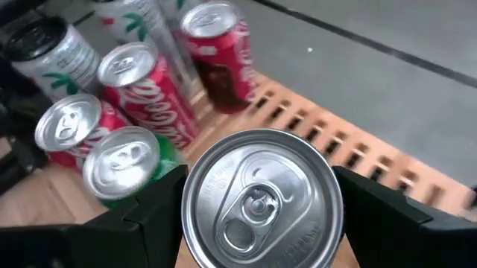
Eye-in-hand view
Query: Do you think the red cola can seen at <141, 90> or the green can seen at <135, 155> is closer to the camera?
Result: green can
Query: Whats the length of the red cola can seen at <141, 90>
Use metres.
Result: 0.125
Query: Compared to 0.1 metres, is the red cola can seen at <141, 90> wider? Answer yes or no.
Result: No.
